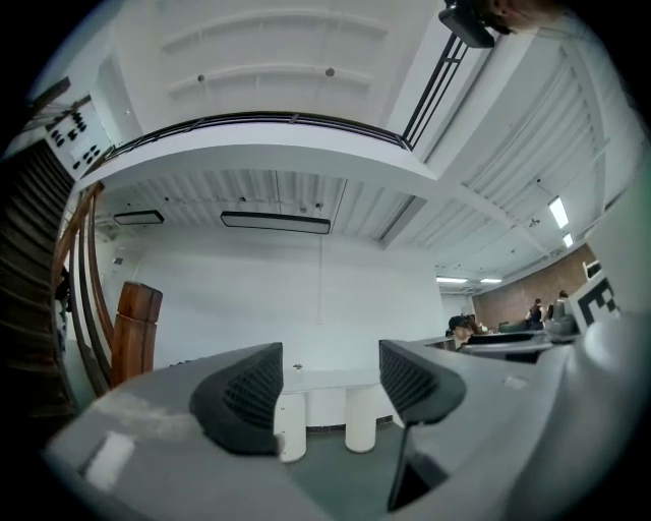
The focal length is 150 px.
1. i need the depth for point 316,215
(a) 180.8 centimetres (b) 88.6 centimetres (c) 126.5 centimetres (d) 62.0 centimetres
(a) 180.8 centimetres
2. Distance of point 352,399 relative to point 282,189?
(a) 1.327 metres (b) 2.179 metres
(b) 2.179 metres
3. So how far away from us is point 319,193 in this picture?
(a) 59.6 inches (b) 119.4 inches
(a) 59.6 inches
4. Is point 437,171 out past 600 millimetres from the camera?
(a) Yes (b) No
(a) Yes
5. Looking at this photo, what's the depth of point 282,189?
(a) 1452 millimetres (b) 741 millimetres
(a) 1452 millimetres
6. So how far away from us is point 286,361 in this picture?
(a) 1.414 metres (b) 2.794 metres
(a) 1.414 metres
